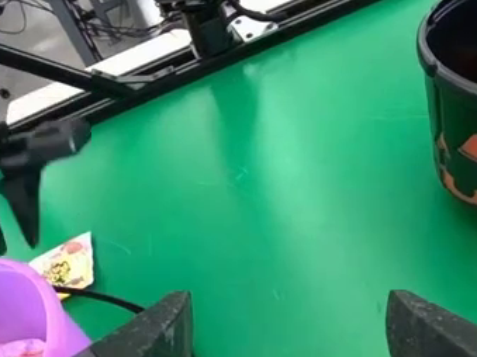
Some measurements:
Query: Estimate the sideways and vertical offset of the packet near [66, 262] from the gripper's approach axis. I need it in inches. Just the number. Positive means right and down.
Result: -7.5, 5.0
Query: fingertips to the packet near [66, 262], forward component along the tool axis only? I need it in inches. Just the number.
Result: 12.5
